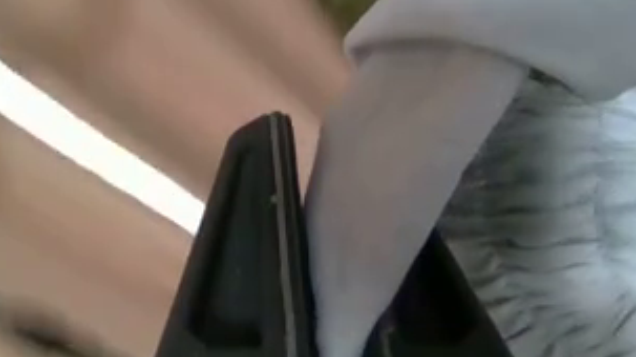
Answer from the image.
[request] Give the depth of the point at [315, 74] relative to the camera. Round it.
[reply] ~87 centimeters
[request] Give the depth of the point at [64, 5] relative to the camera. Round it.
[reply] ~66 centimeters
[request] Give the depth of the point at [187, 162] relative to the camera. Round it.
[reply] ~82 centimeters
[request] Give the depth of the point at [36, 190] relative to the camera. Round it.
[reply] ~74 centimeters
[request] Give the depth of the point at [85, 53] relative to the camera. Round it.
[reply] ~69 centimeters
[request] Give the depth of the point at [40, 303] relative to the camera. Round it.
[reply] ~82 centimeters
